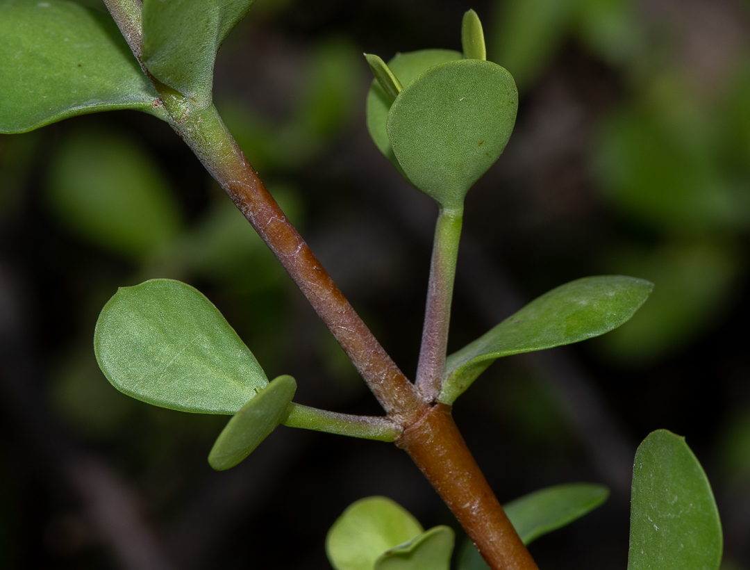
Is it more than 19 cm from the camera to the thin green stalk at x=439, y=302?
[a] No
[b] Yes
a
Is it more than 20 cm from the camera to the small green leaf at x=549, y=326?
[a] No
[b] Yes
a
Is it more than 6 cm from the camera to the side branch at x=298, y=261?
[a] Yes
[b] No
a
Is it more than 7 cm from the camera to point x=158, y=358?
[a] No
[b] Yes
b
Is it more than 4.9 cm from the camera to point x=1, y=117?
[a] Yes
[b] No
a
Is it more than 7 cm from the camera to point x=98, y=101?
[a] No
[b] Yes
b
